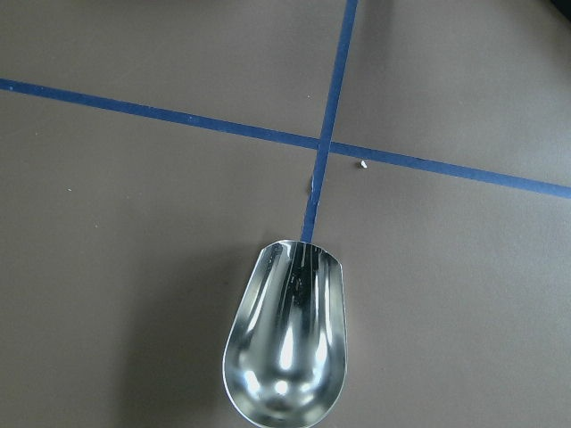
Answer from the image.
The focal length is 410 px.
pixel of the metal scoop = <287, 342>
